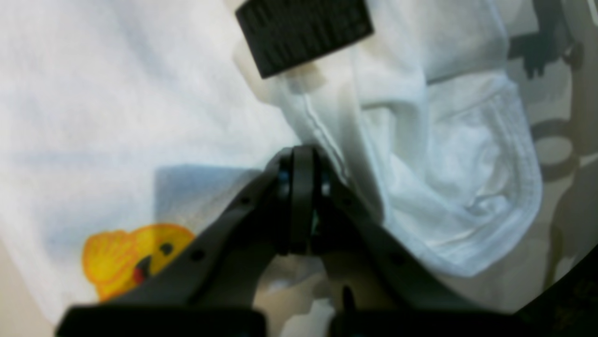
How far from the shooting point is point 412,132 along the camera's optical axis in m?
0.130

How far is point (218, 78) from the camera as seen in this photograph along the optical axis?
124mm

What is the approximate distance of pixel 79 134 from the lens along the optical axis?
117 mm

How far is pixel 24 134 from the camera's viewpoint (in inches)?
4.48

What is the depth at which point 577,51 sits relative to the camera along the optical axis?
15.4cm

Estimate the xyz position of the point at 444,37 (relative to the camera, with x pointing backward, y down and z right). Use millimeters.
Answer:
(-135, -72, 75)

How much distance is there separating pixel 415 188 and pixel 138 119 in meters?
0.141

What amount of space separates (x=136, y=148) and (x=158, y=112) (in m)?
0.021

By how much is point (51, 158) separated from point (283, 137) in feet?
0.360

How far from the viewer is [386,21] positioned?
0.422ft

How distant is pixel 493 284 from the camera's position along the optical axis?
6.97 inches

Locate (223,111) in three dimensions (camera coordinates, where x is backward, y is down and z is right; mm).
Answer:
(-127, -30, -40)

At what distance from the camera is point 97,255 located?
129mm

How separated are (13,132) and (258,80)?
11.4cm

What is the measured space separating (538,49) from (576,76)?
3.5 cm

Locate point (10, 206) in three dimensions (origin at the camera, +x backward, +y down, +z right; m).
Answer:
(-0.118, 0.017, -0.140)

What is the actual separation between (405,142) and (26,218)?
0.627ft

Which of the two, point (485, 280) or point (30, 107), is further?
point (485, 280)

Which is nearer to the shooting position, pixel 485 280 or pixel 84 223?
pixel 84 223

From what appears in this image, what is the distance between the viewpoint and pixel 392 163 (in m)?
0.131

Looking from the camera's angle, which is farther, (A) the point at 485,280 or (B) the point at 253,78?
(A) the point at 485,280
